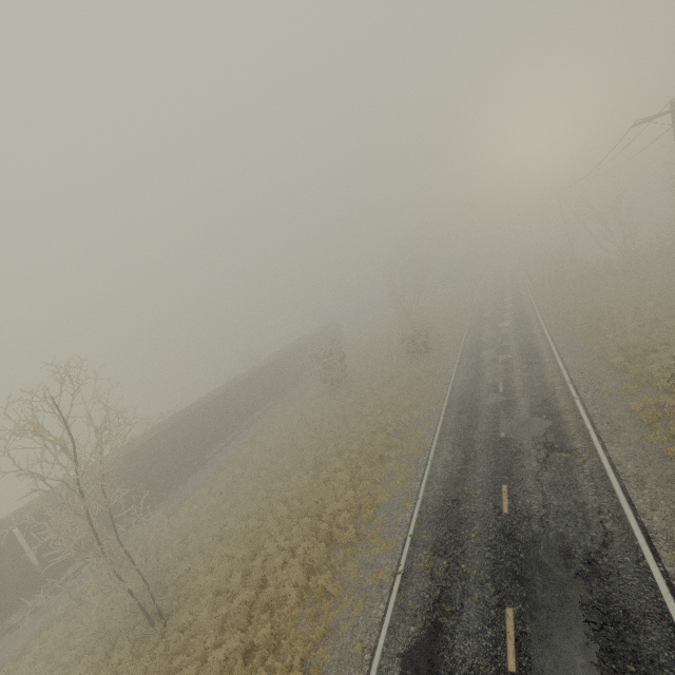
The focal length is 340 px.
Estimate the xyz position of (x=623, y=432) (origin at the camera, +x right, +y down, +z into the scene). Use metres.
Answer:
(12.18, 4.06, 14.36)

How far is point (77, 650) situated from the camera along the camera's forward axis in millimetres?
14242

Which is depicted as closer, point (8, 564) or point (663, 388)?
point (663, 388)

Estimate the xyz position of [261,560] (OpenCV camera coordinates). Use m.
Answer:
(-3.57, 10.42, 15.77)

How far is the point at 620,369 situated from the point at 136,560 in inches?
1175

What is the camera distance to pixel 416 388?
90.2 feet

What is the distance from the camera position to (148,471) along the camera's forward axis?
24.5 metres

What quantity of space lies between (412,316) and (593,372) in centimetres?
1920

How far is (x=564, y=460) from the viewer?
45.5 feet

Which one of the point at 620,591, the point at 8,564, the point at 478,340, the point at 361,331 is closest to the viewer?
the point at 620,591

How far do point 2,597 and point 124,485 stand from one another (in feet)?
23.4

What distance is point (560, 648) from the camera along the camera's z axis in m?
8.17

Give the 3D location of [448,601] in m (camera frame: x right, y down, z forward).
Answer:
(3.39, 8.05, 10.29)

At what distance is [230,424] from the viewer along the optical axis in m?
31.9

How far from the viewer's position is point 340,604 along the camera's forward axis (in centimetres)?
1195

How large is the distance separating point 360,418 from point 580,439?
15229mm

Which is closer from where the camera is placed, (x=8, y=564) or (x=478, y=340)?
(x=8, y=564)

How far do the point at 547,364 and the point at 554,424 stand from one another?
24.9 ft

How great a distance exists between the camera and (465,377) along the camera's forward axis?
25.9 m

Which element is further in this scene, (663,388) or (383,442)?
(383,442)

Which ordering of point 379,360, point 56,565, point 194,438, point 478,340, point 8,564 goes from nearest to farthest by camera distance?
point 8,564, point 56,565, point 194,438, point 478,340, point 379,360

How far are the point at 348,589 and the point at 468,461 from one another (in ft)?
25.4
